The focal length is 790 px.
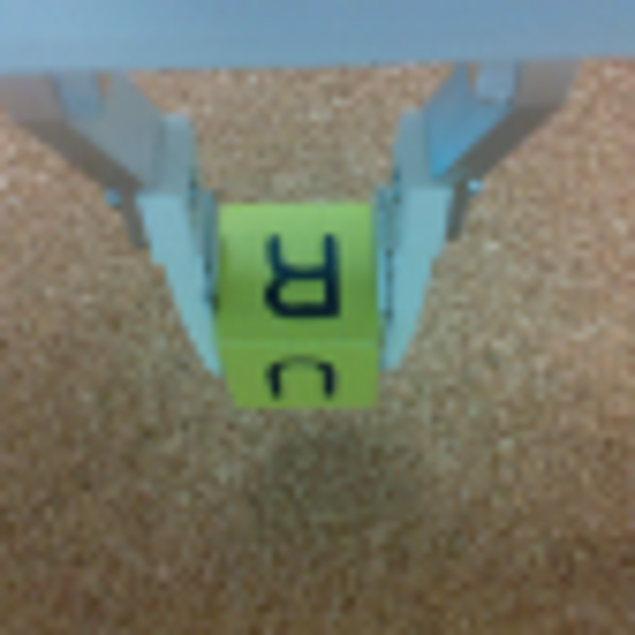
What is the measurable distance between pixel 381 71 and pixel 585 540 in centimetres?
18.5

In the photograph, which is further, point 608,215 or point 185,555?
point 608,215

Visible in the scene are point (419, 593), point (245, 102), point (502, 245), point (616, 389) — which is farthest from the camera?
point (245, 102)

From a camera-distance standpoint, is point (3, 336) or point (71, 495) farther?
point (3, 336)

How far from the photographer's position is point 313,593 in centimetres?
23.1

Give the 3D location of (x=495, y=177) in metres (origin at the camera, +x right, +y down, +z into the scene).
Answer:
(0.061, -0.051, 0.287)

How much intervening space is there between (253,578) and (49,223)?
0.145 metres

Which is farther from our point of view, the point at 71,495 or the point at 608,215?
the point at 608,215

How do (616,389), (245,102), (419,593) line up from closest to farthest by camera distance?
(419,593) < (616,389) < (245,102)

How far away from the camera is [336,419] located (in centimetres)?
25.3

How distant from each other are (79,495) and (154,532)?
2.7 cm

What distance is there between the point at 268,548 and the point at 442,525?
0.052 meters

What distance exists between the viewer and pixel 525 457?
0.804 feet

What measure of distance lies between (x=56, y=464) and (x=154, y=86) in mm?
150

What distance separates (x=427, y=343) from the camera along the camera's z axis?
26.2 centimetres

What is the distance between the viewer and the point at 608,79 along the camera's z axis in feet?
0.998

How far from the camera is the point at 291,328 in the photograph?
0.545ft

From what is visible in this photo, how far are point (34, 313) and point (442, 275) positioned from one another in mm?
140

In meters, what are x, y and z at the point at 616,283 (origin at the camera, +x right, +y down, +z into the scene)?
(0.097, -0.012, 0.268)

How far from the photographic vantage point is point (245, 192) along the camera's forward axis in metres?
0.290

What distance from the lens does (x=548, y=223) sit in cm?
27.9

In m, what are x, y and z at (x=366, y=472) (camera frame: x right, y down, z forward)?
(0.013, 0.048, 0.246)

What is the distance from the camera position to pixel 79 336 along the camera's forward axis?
269 millimetres
